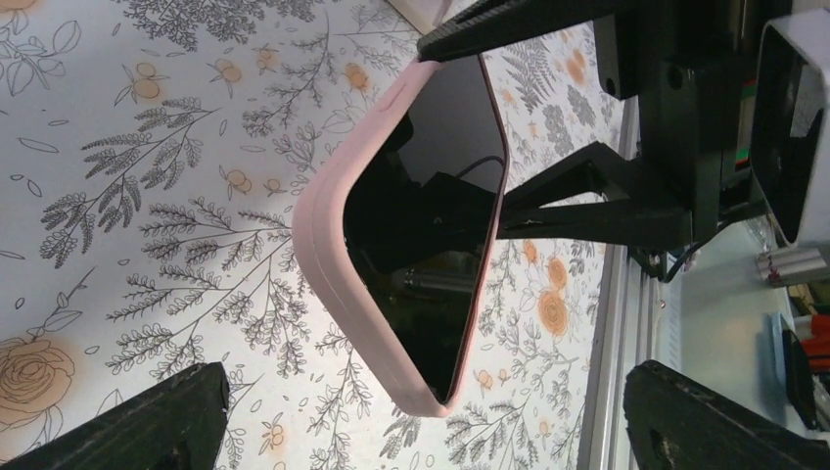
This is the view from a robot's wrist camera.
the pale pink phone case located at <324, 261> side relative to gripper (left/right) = left
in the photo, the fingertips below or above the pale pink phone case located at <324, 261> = below
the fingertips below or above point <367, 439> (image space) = above
